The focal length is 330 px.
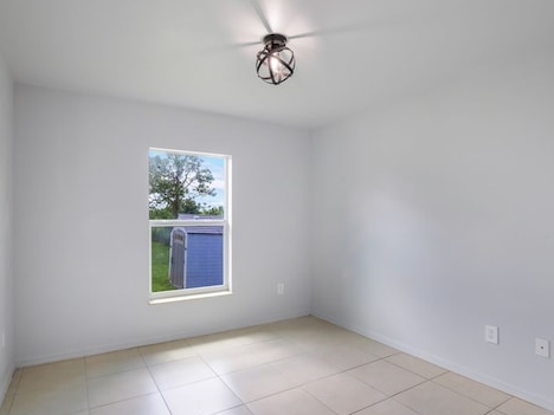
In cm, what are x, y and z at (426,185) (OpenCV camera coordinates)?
(131, -19, 298)

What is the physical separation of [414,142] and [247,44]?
1752mm

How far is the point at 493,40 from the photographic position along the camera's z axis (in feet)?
7.31

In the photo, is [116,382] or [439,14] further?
[116,382]

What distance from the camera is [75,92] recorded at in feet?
9.81

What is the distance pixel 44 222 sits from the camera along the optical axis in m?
2.84

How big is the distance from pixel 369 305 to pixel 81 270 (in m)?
2.83

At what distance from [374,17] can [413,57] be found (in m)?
0.63

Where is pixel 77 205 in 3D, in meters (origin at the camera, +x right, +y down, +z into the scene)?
(-1.79, -0.02, 2.97)

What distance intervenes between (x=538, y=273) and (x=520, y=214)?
41cm

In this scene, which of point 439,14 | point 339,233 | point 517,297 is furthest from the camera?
point 339,233

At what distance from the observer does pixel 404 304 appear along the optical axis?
3147 mm

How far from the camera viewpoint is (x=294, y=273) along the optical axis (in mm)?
4210

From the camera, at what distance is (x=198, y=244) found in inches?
146

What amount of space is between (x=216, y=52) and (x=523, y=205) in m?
2.36

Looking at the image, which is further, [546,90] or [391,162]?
[391,162]

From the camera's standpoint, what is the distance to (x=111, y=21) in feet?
6.44

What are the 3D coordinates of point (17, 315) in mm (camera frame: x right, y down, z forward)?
(-2155, 896, 2700)

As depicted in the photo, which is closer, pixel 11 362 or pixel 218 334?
pixel 11 362

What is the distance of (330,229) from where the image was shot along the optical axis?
403 cm

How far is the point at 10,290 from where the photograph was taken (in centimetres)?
255

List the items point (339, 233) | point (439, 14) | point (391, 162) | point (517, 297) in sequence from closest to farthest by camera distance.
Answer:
point (439, 14) → point (517, 297) → point (391, 162) → point (339, 233)

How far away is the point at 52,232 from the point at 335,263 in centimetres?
289
